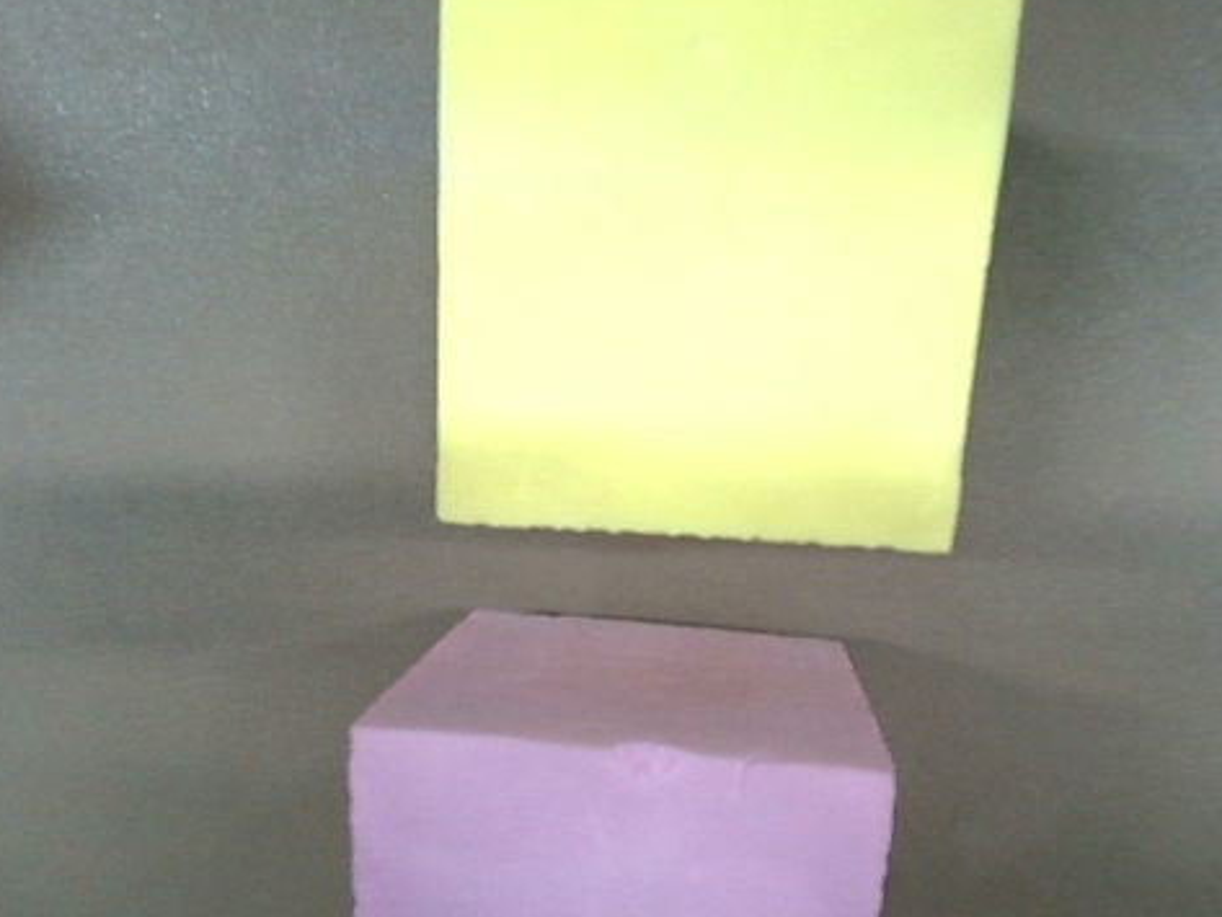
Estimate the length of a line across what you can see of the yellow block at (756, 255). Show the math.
Real span ≈ 5.9 cm
Endpoints: (440, 250), (985, 259)
Span in pixels = √((985 − 440)² + (259 − 250)²) = 545 px
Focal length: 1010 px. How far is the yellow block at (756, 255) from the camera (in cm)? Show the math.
Depth = focal length × real span ÷ span in pixels = 1010 × 5.9 ÷ 545 = 10.9 cm
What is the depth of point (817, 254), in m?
0.107
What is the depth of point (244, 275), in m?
0.164
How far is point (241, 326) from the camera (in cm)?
16.7
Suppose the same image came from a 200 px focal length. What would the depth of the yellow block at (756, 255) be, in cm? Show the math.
Depth = focal length × real span ÷ span in pixels = 200 × 5.9 ÷ 545 = 2.2 cm
